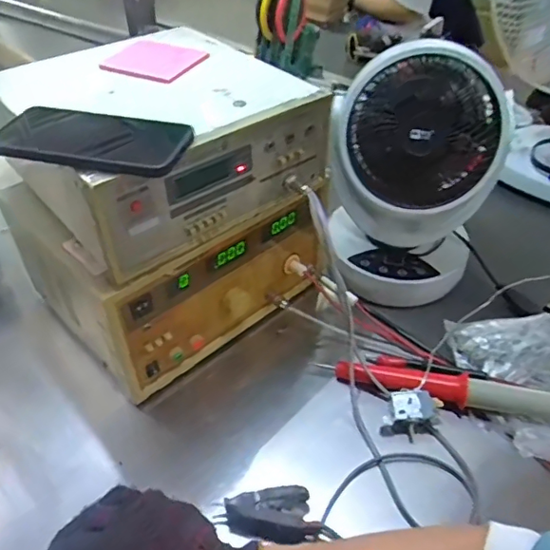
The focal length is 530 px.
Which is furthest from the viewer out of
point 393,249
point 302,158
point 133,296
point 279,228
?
point 393,249

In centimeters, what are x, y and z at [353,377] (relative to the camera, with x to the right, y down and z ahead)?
(9.1, 11.8, 60.8)

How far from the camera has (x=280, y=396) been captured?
0.647 m

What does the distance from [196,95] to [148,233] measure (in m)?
0.160

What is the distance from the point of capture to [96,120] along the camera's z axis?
51.4 cm

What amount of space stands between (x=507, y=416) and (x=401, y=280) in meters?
0.213

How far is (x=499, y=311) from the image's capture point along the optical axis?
75.4cm

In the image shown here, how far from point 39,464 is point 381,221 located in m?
0.515

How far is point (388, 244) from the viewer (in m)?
0.746

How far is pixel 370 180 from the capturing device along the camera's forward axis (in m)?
0.736

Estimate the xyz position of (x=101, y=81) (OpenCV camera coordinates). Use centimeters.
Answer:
(-18.2, -20.3, 55.7)

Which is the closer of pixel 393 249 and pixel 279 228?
pixel 279 228

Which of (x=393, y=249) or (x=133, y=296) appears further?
(x=393, y=249)

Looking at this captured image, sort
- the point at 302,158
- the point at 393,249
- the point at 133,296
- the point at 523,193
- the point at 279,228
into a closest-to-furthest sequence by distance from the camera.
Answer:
the point at 133,296 < the point at 302,158 < the point at 279,228 < the point at 393,249 < the point at 523,193

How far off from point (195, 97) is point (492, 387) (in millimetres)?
456

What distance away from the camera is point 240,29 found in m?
1.645

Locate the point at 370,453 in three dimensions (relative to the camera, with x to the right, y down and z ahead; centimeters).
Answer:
(10.4, 19.4, 57.2)

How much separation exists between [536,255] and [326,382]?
54.7cm

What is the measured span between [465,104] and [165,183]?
0.402 metres

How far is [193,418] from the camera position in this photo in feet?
2.007

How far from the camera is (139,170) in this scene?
1.368ft

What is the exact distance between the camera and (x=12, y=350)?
0.674 m

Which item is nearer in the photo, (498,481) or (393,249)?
(498,481)
